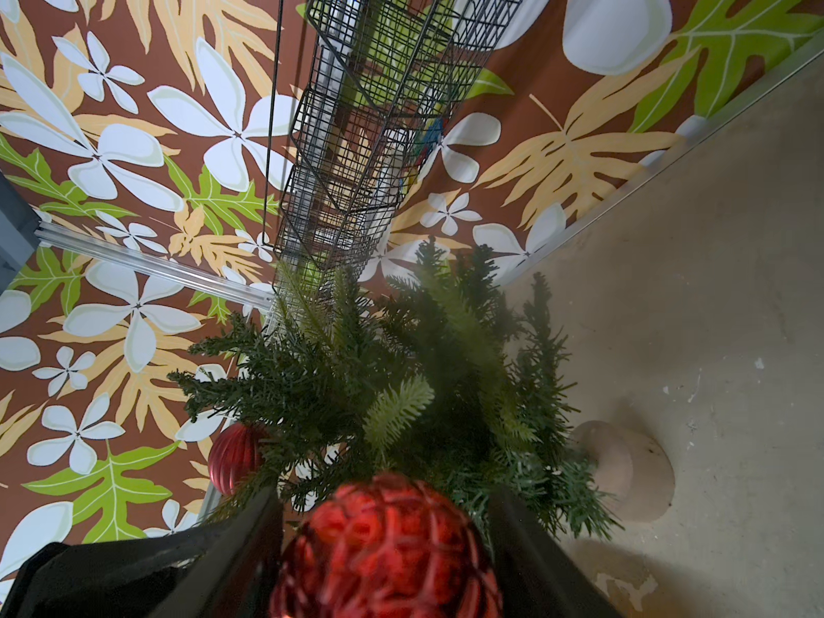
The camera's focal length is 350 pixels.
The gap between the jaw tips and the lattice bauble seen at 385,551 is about 25 millimeters.
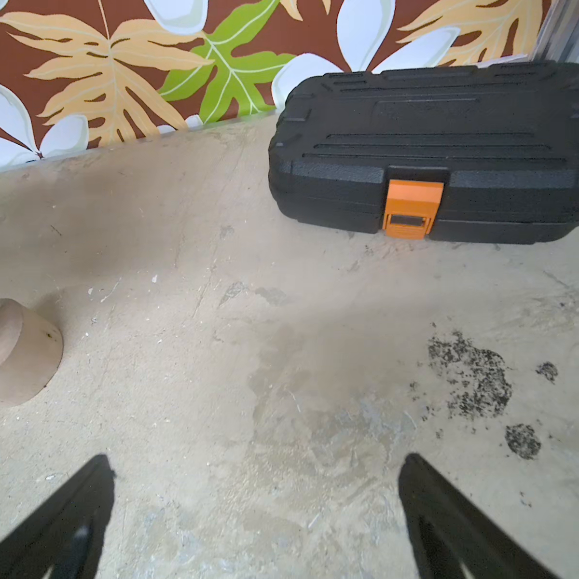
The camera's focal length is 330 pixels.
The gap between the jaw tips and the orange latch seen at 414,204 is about 222 millimeters.
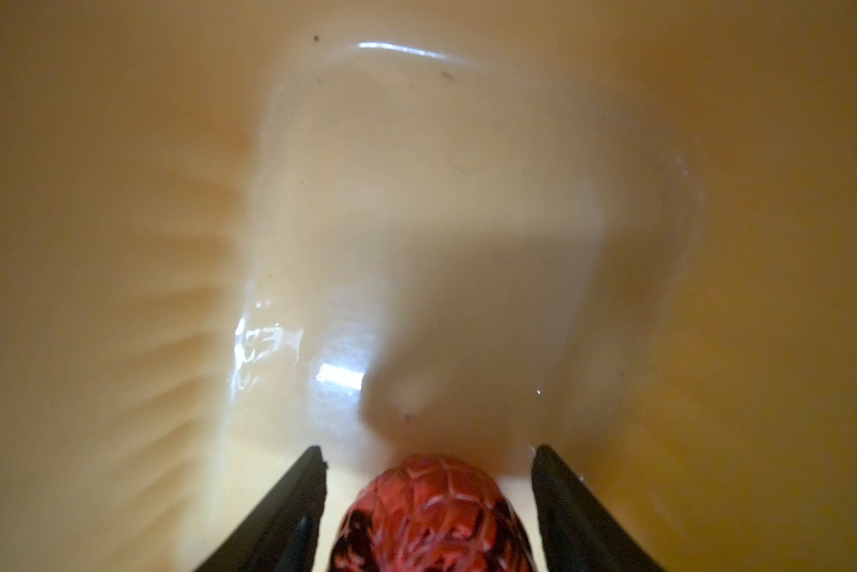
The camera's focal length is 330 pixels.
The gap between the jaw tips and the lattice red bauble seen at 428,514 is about 12 millimeters.
